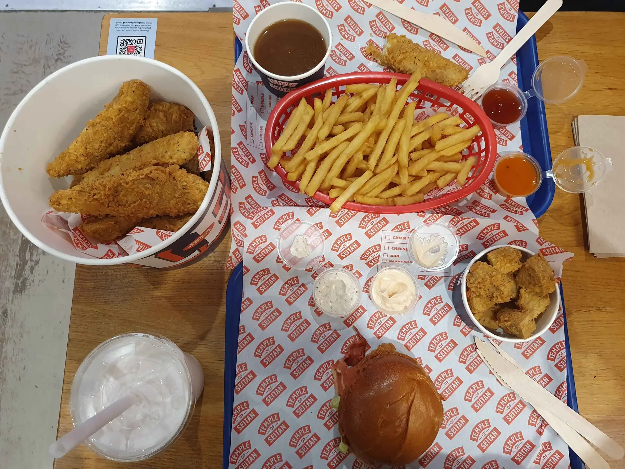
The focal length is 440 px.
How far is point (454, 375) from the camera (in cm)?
42.9
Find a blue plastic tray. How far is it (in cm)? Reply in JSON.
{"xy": [529, 124], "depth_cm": 49.6}
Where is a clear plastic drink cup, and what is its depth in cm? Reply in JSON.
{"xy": [140, 379], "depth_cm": 39.2}
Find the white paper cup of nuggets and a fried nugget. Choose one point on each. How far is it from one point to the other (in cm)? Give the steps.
White paper cup of nuggets: at (509, 294), depth ≈ 41.3 cm
Fried nugget: at (135, 194), depth ≈ 37.6 cm
Gap in the image plane ≈ 34.5 cm
Depth gap = 41.3 - 37.6 = 3.7 cm
Distance = sqrt(gap in the image plane^2 + depth gap^2) = sqrt(34.5^2 + 3.7^2) = 34.7 cm
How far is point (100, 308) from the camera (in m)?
0.446
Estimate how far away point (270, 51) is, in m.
0.454
